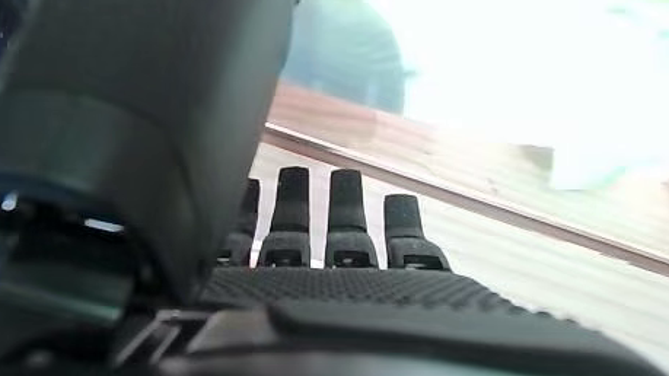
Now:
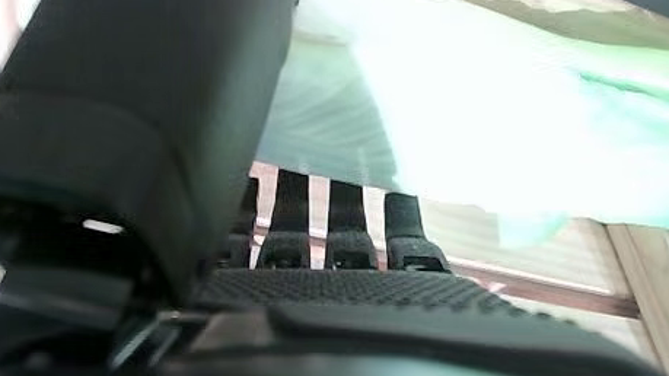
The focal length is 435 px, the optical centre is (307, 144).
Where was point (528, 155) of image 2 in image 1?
[595, 79]
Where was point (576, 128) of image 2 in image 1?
[641, 59]
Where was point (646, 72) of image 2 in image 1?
out of view
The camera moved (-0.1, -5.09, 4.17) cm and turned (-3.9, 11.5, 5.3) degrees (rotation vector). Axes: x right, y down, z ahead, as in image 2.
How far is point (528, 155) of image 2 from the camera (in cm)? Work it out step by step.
In image 1: (595, 79)
Lens distortion: small
With the camera's turn undone = (595, 79) rotated by (3.9, -11.5, -5.3) degrees = (478, 36)
Parallax in y = 36 - 155 = -119 px
Pixels from centre = 36 - 144 = -108 px
Depth = (focal length × move down - pixels from centre × move ahead) / parallax = (435 × (-5.09) - (-108) × 4.17) / (-119) = (-2214.15 - (-450.36)) / (-119) = -1763.79 / (-119) = 14.8 cm
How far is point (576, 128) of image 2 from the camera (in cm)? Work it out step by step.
In image 1: (641, 59)
Lens distortion: small
With the camera's turn undone = (641, 59) rotated by (3.9, -11.5, -5.3) degrees = (514, 16)
Parallax in y = 16 - 128 = -112 px
Pixels from centre = 16 - 144 = -128 px
Depth = (focal length × move down - pixels from centre × move ahead) / parallax = (435 × (-5.09) - (-128) × 4.17) / (-112) = (-2214.15 - (-533.76)) / (-112) = -1680.39 / (-112) = 15.0 cm
